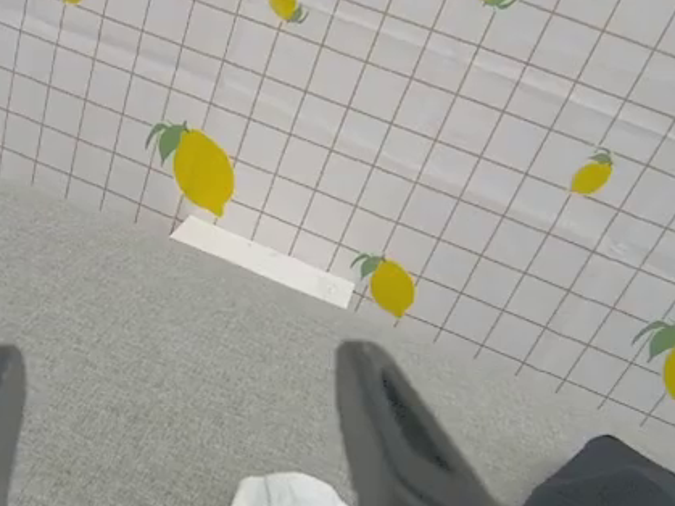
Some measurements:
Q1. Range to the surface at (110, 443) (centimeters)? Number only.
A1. 26.7

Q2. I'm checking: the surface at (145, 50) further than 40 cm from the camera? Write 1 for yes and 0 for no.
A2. 1

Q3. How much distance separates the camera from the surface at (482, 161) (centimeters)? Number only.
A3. 86.7

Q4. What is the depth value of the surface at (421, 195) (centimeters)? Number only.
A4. 88.8

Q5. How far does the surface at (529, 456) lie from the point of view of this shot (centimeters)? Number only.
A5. 35.8

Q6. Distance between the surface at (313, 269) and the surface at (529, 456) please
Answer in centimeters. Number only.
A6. 58.7

